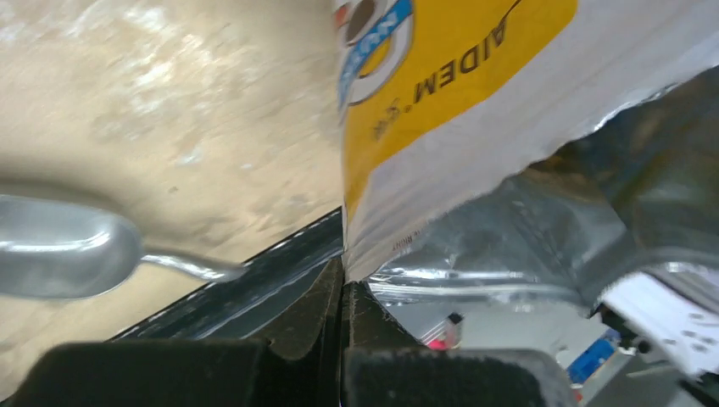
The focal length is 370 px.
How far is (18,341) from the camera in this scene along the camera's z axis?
296mm

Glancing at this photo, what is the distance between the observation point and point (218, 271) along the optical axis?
313 mm

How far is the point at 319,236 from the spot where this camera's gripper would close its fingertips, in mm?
284

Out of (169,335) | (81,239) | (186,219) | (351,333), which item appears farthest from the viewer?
(169,335)

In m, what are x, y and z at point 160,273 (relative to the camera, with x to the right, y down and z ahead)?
(-0.190, 0.062, 0.336)

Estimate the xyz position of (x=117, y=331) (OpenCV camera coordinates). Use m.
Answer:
(-0.238, 0.120, 0.346)

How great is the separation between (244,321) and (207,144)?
0.786 ft

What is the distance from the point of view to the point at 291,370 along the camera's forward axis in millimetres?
44

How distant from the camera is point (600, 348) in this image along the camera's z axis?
8.378 ft

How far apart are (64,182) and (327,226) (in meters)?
0.245

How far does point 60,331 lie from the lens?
0.311 metres

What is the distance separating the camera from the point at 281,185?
13.99 inches

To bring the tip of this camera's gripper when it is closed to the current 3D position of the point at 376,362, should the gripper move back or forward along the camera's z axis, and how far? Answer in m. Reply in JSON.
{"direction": "back", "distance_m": 0.116}

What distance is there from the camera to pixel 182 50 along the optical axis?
0.241m

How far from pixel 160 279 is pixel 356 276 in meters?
0.293

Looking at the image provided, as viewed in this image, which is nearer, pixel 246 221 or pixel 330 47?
pixel 330 47

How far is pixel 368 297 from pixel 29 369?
1.257ft

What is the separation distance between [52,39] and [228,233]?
198 millimetres

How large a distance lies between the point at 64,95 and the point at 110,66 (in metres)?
0.032

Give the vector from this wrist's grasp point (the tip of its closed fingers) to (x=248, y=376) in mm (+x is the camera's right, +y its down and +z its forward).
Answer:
(-3, -9, -115)

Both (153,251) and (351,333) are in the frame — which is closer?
(351,333)

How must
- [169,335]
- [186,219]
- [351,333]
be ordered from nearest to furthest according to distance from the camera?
[351,333], [186,219], [169,335]

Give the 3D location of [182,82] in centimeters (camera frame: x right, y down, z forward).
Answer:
(-12.7, -8.6, 25.2)

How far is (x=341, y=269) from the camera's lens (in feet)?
0.426

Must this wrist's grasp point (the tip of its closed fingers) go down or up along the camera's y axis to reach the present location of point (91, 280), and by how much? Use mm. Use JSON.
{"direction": "down", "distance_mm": 31}

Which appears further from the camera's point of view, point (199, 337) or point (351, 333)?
point (199, 337)

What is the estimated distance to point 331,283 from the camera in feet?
0.370
